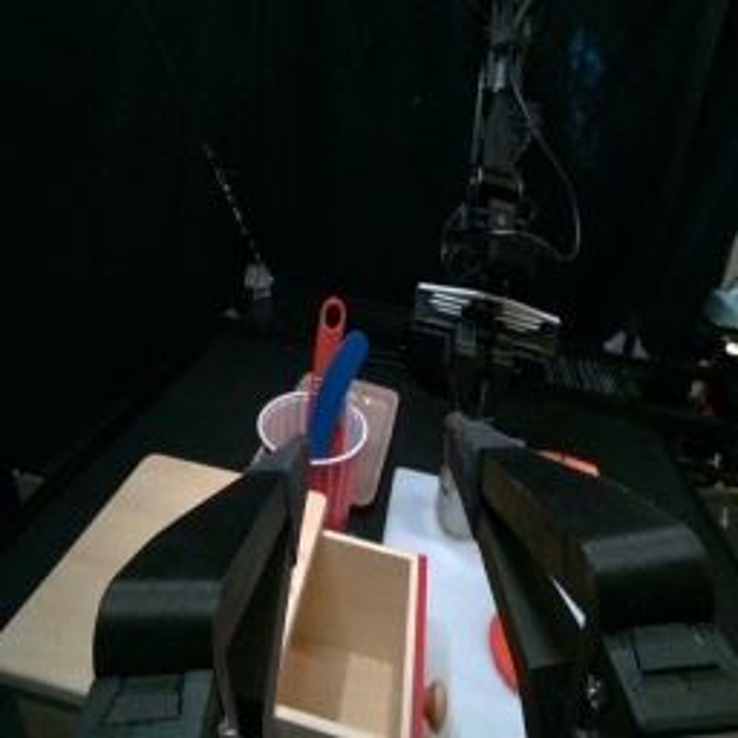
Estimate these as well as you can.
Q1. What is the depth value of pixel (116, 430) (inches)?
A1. 22.1 in.

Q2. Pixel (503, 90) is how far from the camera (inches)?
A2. 20.2 in.

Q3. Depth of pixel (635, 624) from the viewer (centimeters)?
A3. 6.2 cm.

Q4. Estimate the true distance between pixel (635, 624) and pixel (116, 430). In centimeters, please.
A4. 61.1 cm.

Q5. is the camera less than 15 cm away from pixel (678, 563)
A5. Yep.

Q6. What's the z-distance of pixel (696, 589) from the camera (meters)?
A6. 0.062 m.

